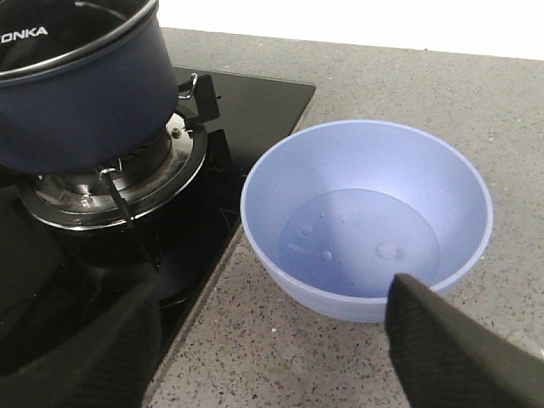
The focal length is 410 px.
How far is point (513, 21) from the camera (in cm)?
45.3
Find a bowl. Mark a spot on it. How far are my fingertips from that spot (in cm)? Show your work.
Where the fingertips would meet: at (277, 308), depth ≈ 11.7 cm
Bowl: at (354, 203), depth ≈ 32.5 cm
Ahead = object depth − fingertip depth = 32.5 − 11.7 = 20.8 cm
Right of the fingertips ≈ 6.1 cm
Down from the fingertips ≈ -2.5 cm
Straight-line distance = √(ahead² + right² + down²) = √(20.8² + 6.1² + (-2.5)²) = 21.8 cm
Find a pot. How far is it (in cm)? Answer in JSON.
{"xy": [89, 85], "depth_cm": 26.8}
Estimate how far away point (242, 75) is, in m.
0.50
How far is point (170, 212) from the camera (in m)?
0.35
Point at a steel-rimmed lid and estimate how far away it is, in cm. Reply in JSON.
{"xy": [44, 33], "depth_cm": 26.3}
